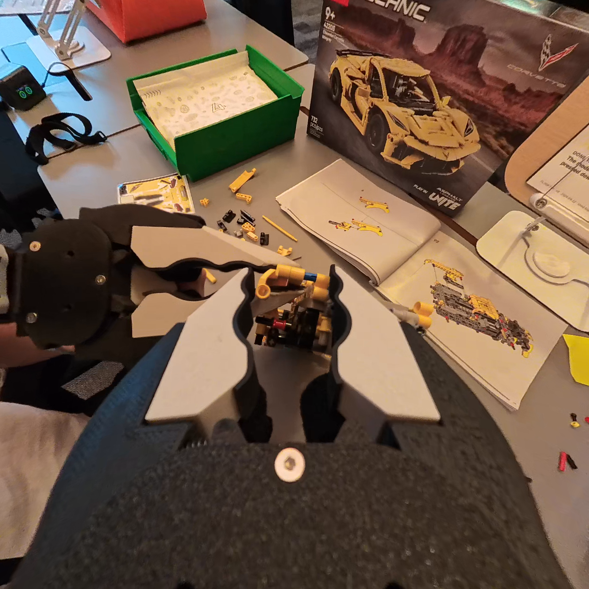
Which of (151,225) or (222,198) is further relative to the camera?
(222,198)

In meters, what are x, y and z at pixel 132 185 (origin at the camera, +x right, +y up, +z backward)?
(-0.327, 0.220, -0.500)

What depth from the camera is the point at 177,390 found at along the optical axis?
6.8cm

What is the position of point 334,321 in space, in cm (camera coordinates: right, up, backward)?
(1.8, -1.2, -10.8)

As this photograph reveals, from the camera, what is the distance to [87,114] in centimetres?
58.6

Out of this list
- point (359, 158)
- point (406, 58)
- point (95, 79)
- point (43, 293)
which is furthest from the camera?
point (95, 79)

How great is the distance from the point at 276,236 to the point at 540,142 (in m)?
0.399

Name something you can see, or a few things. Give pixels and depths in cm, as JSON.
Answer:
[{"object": "half-built chassis", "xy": [293, 321], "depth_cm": 15.8}]

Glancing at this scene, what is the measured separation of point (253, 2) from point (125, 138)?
2.378 feet

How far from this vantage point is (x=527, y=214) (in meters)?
0.514

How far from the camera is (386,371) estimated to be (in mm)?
73

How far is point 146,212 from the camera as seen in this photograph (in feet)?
0.479

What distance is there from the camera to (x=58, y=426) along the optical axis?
26.2cm

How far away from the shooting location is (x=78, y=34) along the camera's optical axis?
0.724m

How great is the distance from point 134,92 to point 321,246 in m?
0.495

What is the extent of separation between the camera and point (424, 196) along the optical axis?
1.657 feet

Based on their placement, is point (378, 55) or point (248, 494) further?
point (378, 55)

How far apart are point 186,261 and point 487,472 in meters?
0.151
